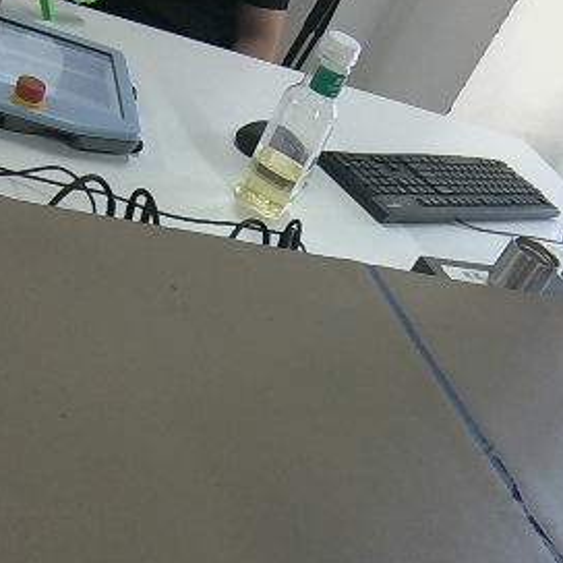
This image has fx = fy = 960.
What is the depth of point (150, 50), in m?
1.283
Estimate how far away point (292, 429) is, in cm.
61.7
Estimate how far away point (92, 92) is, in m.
1.042
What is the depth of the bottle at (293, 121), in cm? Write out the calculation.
Real span: about 6.1 cm
Opposite edges: (275, 112), (327, 138)
Span in pixels = sqrt((327 - 275)^2 + (138 - 112)^2) = 58 px
Depth = focal length * real span / span in pixels = 960 * 6.1 / 58 = 101.0 cm
